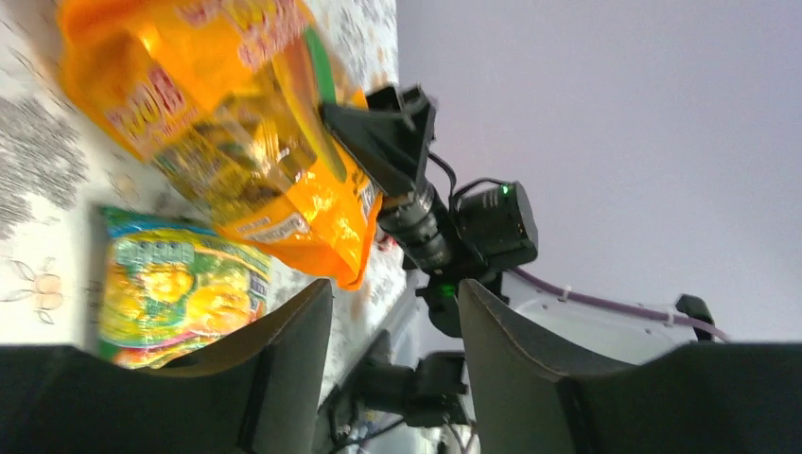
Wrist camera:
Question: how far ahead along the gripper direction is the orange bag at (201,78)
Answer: 7.9 centimetres.

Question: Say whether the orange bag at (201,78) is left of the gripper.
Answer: Yes.

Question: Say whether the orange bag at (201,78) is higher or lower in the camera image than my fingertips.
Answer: Higher.

